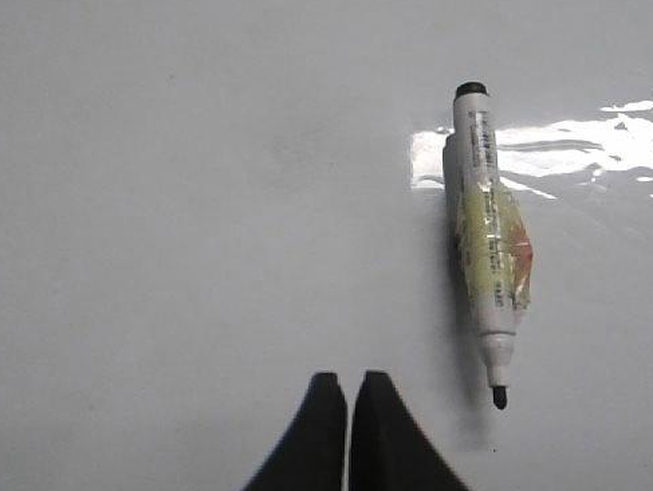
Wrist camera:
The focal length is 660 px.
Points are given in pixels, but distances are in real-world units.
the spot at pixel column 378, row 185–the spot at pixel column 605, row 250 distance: 9.7 cm
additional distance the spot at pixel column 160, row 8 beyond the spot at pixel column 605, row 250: 5.6 cm
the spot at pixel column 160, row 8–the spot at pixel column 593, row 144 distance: 21.2 cm
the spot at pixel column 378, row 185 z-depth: 28.5 cm
